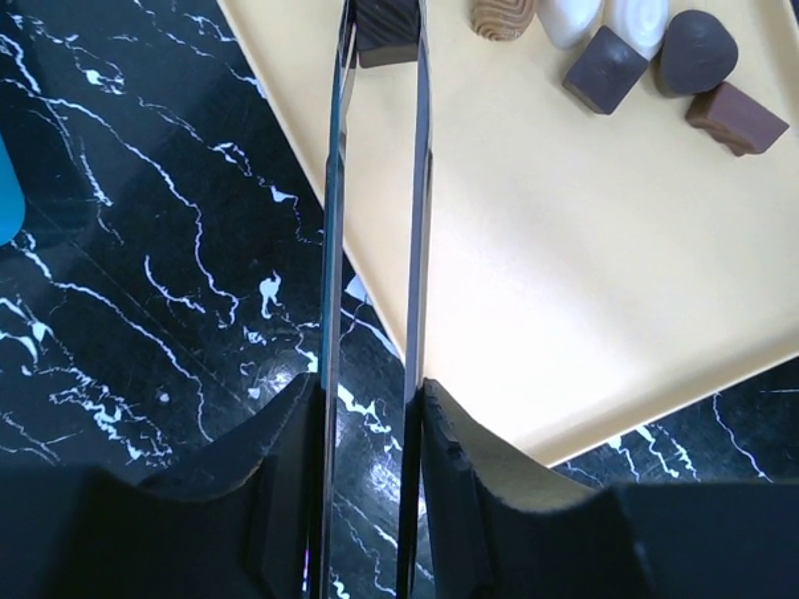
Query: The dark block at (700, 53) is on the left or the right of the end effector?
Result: Right.
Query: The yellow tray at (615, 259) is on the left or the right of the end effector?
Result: Right.
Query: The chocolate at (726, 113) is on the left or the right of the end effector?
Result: Right.
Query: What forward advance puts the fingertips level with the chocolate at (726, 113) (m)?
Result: Approximately 0.134m.
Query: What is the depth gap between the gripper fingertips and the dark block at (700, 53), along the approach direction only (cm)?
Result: Approximately 14.8cm.
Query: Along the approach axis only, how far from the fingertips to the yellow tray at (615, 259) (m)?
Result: Approximately 0.106m.
